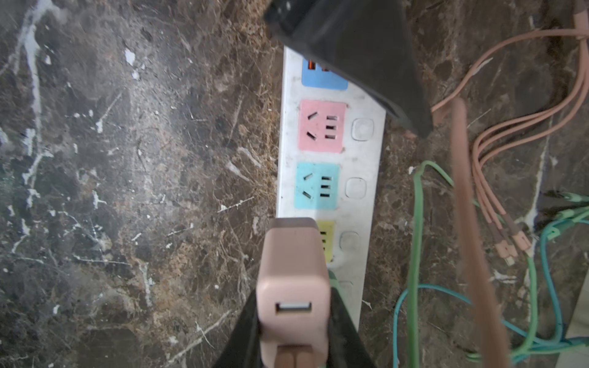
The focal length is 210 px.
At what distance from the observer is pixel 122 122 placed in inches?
6.46

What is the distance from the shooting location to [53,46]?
0.151 meters

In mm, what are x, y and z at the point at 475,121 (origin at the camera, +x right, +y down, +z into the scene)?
(171, -53, 194)

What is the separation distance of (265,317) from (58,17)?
236 millimetres

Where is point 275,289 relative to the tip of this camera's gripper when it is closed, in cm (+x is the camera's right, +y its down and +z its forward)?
(-0.5, -1.6, -2.5)

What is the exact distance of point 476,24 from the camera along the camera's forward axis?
0.178 metres

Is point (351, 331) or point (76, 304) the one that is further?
point (76, 304)

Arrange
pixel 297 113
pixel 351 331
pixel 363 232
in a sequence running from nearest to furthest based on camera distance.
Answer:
1. pixel 351 331
2. pixel 297 113
3. pixel 363 232

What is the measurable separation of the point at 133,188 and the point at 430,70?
274mm

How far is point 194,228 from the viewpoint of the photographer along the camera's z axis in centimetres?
18.4

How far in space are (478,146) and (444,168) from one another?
0.118 feet

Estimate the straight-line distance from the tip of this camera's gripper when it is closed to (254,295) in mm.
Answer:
19

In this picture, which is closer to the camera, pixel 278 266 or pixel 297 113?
pixel 278 266

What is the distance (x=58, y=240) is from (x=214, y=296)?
0.455 feet

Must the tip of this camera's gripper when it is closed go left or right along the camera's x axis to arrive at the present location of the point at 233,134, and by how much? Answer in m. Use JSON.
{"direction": "left", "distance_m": 0.050}

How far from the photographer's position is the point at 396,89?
6.6 centimetres

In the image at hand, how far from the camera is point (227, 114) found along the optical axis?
0.171 meters

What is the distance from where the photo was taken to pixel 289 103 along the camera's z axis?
14.5 cm

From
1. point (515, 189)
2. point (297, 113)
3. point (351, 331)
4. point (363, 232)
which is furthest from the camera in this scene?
point (515, 189)

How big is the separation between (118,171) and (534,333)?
0.476 meters

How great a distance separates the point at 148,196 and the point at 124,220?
0.029 metres

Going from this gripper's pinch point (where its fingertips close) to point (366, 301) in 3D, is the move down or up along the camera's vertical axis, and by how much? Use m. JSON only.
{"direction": "down", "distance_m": 0.067}

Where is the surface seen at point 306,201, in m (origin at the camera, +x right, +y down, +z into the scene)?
(0.010, 0.014, 0.159)

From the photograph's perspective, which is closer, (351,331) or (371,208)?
(351,331)

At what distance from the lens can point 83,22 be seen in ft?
0.493

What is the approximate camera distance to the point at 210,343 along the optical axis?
0.206 meters

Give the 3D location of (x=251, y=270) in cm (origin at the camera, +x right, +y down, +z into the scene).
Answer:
(-4.1, 7.9, 19.7)
